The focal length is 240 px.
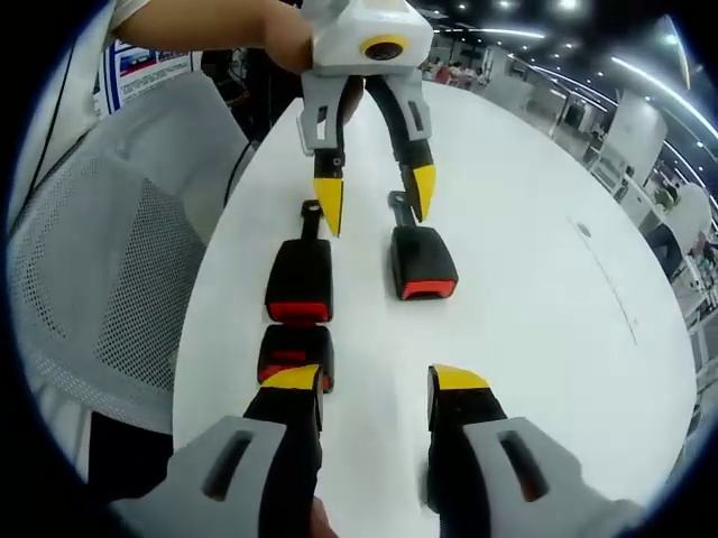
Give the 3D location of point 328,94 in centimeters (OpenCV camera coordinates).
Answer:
(-2.8, -12.9, 14.2)

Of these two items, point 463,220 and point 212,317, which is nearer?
point 212,317

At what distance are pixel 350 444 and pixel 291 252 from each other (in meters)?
0.16

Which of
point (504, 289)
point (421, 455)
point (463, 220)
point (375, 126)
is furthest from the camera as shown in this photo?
point (375, 126)

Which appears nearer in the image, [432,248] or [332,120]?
[332,120]

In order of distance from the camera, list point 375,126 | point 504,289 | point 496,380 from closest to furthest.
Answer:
point 496,380, point 504,289, point 375,126

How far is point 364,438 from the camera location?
138mm

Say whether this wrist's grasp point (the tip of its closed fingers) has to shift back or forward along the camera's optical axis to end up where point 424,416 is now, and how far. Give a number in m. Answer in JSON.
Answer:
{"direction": "forward", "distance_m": 0.026}

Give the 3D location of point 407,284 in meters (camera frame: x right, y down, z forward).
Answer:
(0.034, 0.014, 0.191)

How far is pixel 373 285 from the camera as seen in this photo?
224mm

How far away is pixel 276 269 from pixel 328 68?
15.9 cm

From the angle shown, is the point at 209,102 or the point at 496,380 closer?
the point at 496,380

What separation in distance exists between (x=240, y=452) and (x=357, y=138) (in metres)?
0.52

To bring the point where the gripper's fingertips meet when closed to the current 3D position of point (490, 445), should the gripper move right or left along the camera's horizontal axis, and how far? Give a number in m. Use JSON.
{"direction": "right", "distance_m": 0.033}

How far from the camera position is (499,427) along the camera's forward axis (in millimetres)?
55

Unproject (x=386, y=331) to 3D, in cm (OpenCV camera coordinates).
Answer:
(1.7, 5.4, 19.5)

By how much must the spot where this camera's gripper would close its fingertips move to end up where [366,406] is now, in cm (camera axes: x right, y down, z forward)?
(-0.4, 4.1, 2.9)

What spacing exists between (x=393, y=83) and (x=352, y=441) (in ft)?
0.89

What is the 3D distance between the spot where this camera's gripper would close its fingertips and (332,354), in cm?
4.8

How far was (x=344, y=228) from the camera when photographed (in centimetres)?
27.0

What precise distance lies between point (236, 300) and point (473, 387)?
0.658ft

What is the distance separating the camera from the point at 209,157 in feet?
0.89

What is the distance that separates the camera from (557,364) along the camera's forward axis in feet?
0.59

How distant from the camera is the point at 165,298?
18.2cm

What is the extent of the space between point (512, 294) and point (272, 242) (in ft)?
0.90

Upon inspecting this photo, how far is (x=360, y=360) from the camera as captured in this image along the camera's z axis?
0.581ft

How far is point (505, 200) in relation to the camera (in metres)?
0.34
